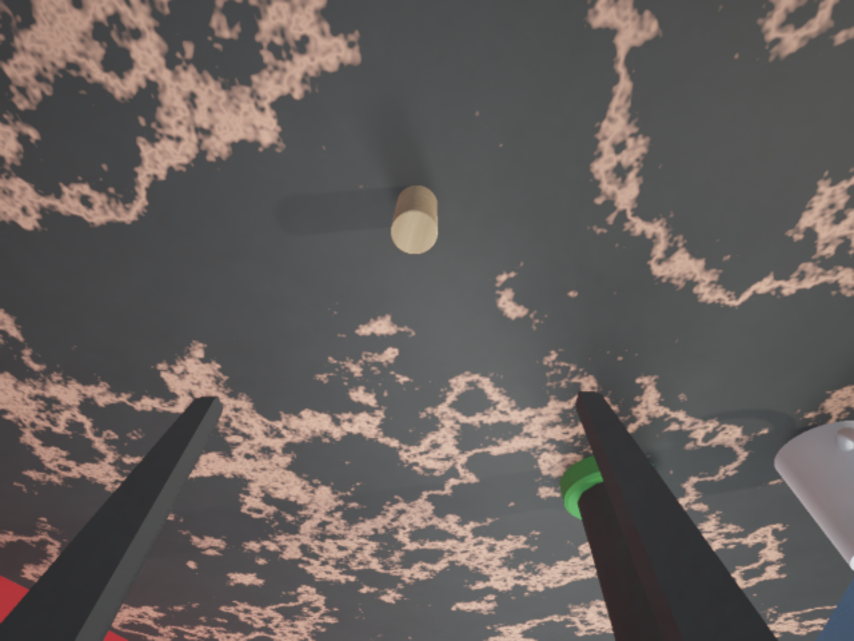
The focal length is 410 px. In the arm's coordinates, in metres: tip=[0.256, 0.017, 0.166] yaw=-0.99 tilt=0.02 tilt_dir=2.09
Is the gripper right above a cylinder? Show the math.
Cylinder: pixel (415, 221)
Spot straight below the gripper: (415, 227)
Error right in the image ≈ 0.000 m
Error up in the image ≈ 0.004 m
Image right, in the arm's axes = (cos(yaw), sin(yaw)) = (cos(-0.99), sin(-0.99)) = (0.549, -0.836)
Image up, in the arm's axes = (-sin(yaw), cos(yaw)) = (0.836, 0.549)
Move = error right * image right + error up * image up = 0.000 * (0.549, -0.836) + 0.004 * (0.836, 0.549) = (0.003, 0.002) m
New position = tip + move = (0.256, 0.017) + (0.003, 0.002) = (0.259, 0.019) m
Distance to move = sqrt(0.003^2 + 0.002^2) = 0.004 m
Lined up (within 0.02 m)? 0.004 < 0.02, so yes
